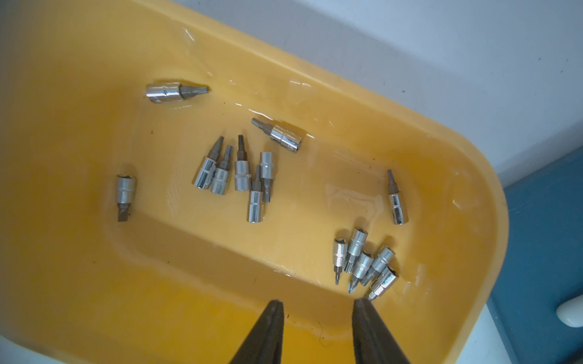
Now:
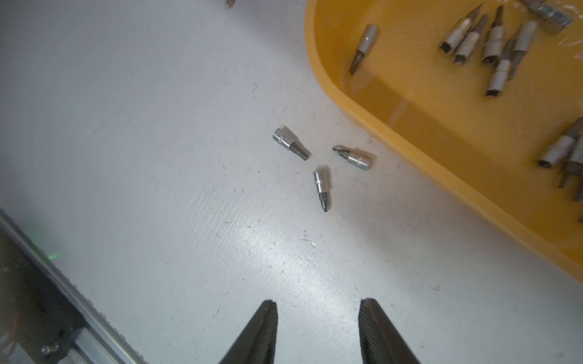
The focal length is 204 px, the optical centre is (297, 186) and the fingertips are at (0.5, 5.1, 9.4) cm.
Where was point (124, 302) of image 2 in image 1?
out of view
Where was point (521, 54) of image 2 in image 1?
[267, 182]
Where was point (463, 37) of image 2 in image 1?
[213, 174]
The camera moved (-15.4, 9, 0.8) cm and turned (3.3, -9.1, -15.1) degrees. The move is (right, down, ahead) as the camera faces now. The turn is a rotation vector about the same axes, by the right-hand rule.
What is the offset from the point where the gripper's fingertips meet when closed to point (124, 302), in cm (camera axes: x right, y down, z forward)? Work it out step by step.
Match in image 1: out of view, so can't triangulate
Depth by eye ≈ 21.1 cm
Right of the camera ≈ -18.0 cm
Down from the camera ≈ 11.2 cm
From the fingertips = (right, down, depth) - fingertips = (-18.0, 11.2, 21.1) - (0.5, 5.1, 9.4) = (-18.5, 6.1, 11.7) cm
Between the fingers? no
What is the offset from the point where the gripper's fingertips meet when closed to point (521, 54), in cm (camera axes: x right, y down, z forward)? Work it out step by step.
Match in image 1: (267, 182)
Lens distortion: small
Without the rotation = (267, 182) rotated by (-3.3, 9.1, 15.1) degrees = (300, 190)
Disparity in x = 300 - 521 = -221 px
Pixels from centre = 300 - 297 = 3 px
Depth = (focal length × move right - pixels from centre × move ahead) / disparity = (204 × (-15.4) - 3 × 0.8) / (-221) = (-3141.6 - 2.4) / (-221) = -3144 / (-221) = 14.2 cm
Right of the camera ≈ 15.6 cm
Down from the camera ≈ -8.7 cm
From the fingertips = (right, down, depth) - fingertips = (15.6, -8.7, 14.2) - (0.5, 5.1, 9.4) = (15.1, -13.8, 4.8) cm
Between the fingers? no
